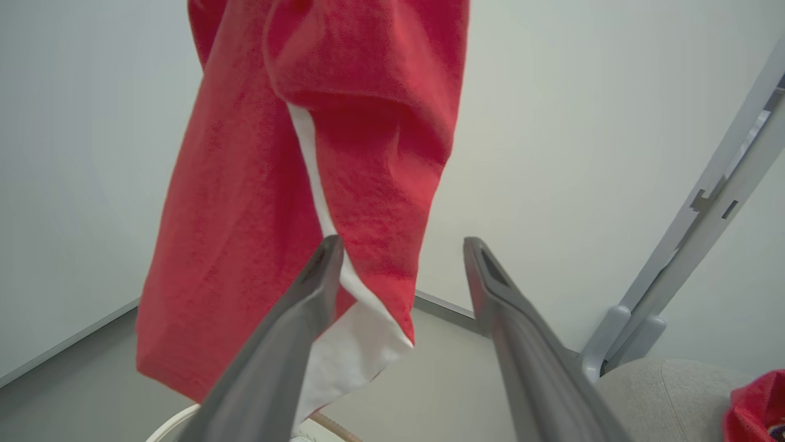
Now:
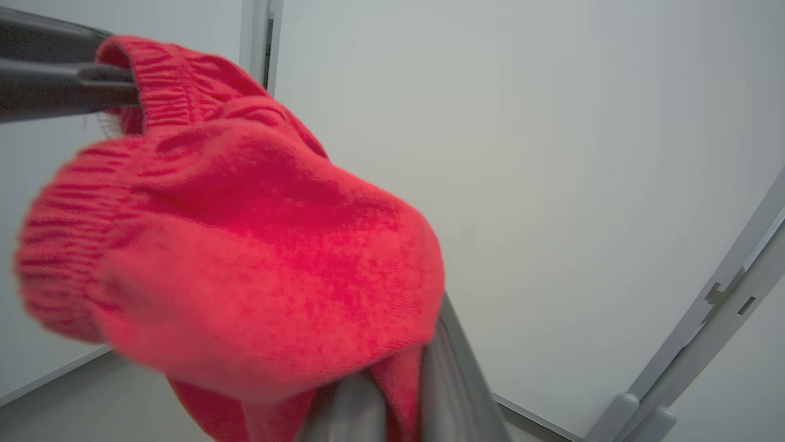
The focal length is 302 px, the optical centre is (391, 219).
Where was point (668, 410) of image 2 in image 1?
[658, 318]
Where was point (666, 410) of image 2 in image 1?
[656, 317]
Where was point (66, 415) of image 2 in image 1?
[86, 382]
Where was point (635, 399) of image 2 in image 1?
[627, 310]
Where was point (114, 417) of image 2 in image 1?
[135, 379]
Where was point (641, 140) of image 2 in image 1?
[624, 52]
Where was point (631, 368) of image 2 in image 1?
[622, 281]
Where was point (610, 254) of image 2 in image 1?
[598, 173]
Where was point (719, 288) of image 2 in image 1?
[703, 195]
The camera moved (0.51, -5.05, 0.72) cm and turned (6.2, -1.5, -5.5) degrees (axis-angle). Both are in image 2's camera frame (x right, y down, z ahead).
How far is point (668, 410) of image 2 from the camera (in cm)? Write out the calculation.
Match in image 1: (658, 318)
Lens distortion: too large to triangulate
Depth ~ 54.3 cm
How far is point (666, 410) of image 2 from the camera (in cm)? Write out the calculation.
Match in image 1: (656, 317)
Lens distortion: too large to triangulate
Depth ~ 54.4 cm
